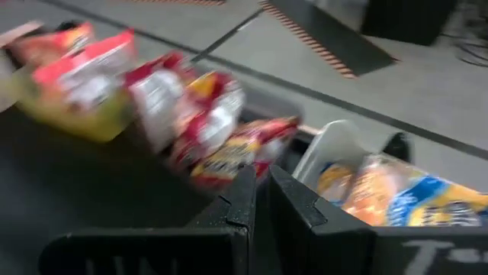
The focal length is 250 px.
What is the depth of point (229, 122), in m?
0.284
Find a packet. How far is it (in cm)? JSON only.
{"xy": [253, 147], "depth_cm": 25.5}
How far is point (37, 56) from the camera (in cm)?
37.3
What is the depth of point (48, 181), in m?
0.330
